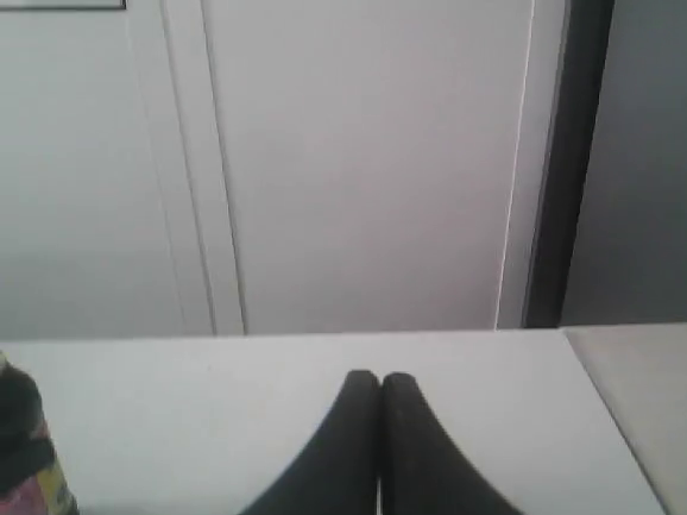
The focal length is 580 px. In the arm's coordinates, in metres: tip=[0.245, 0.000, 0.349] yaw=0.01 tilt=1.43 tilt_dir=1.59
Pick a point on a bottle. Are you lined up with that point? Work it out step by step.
Bottle: at (38, 504)
Where the gripper would land if lowered straight down: below the picture
Offset right in the picture ≈ -0.262 m
Offset up in the picture ≈ 0.215 m
Picture right, in the arm's axes = (cos(yaw), sin(yaw)) = (cos(0.01), sin(0.01)) = (1.000, 0.010)
Picture up, in the arm's axes = (-sin(yaw), cos(yaw)) = (-0.010, 1.000)
Move = offset right × picture right + offset up × picture up = -0.262 × (1.000, 0.010) + 0.215 × (-0.010, 1.000) = (-0.264, 0.212) m
Target = tip + move = (0.245, 0.000) + (-0.264, 0.212) = (-0.019, 0.212) m
Distance to move = √((-0.264)² + 0.212²) = 0.339 m
Lined up (within 0.02 m)? 0.339 ≥ 0.02, so no
